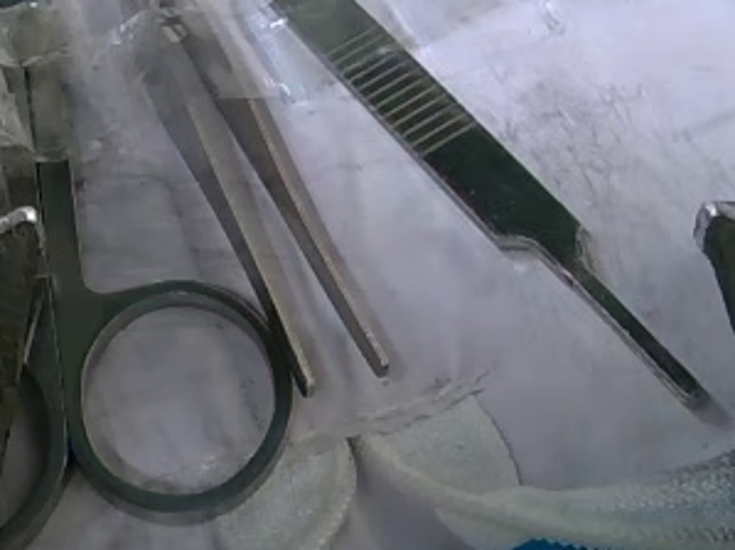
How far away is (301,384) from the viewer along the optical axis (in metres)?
0.10

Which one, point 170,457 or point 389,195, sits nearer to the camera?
point 170,457

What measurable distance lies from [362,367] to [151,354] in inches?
0.88

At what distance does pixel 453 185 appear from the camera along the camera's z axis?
0.12 metres

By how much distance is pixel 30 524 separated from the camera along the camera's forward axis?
87 millimetres

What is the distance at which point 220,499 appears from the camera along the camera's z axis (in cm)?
9.2

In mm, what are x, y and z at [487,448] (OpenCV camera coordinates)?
(11, 16, 96)

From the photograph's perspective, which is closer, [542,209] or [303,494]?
[303,494]

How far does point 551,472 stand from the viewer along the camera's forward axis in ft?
0.31

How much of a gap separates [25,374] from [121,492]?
1.7 centimetres

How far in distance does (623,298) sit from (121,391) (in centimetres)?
5.4

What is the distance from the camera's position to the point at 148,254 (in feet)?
0.35

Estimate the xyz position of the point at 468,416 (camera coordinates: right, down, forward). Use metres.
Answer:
(0.010, 0.014, 0.099)

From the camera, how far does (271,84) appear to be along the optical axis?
126 millimetres

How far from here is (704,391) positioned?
100mm

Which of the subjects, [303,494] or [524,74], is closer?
[303,494]

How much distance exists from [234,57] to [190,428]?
0.06 metres

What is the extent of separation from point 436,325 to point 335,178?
0.077 ft

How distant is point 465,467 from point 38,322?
0.153 feet

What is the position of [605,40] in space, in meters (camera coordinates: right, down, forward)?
(0.033, -0.032, 0.133)

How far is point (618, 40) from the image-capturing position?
0.436 ft
